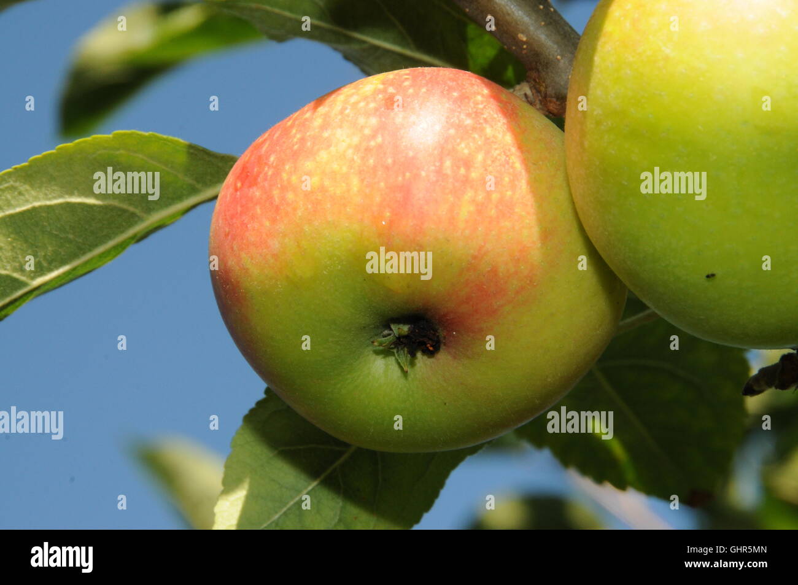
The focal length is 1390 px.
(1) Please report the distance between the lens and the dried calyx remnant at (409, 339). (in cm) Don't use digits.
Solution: Twenty-five centimetres.
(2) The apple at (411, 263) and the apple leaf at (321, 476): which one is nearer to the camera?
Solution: The apple.
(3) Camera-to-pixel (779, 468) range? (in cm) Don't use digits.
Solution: Thirty-nine centimetres.
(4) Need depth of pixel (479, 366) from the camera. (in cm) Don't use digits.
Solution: Twenty-five centimetres.
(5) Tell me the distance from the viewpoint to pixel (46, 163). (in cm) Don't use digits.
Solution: Twenty-seven centimetres.
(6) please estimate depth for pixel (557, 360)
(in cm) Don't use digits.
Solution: Twenty-five centimetres.
